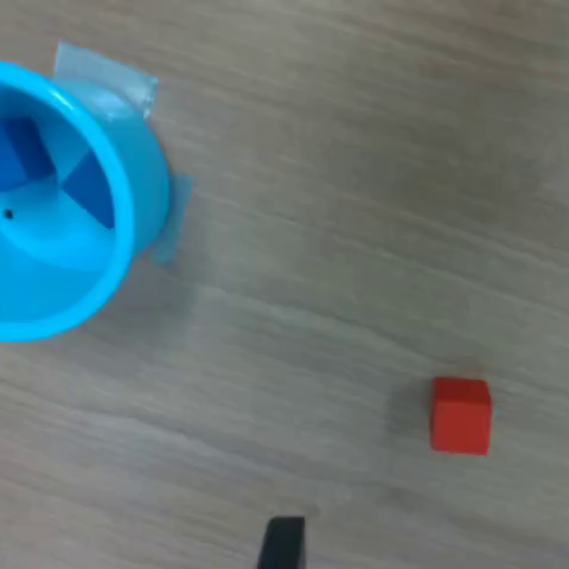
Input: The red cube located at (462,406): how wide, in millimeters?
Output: 26 millimetres
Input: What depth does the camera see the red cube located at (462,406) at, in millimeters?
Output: 318 millimetres
